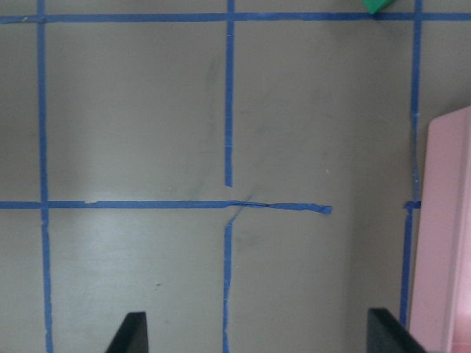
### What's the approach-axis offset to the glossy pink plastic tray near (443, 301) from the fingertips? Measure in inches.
9.3

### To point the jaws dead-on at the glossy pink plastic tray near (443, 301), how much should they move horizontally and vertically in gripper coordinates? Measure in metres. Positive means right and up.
(+0.226, -0.094)

